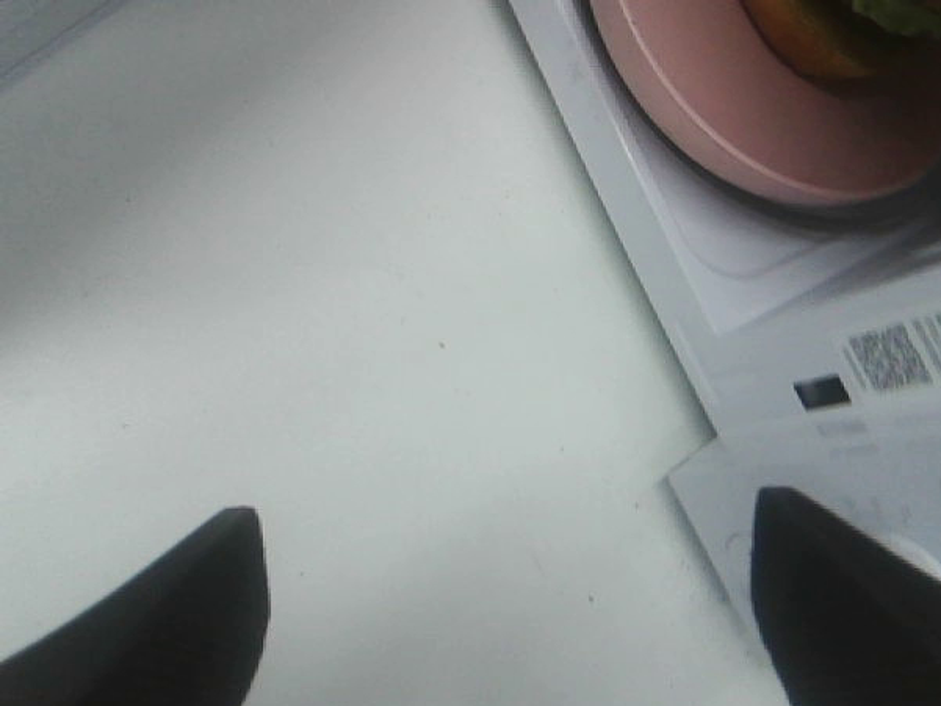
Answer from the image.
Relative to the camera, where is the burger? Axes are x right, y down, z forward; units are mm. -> (142, -130, 336)
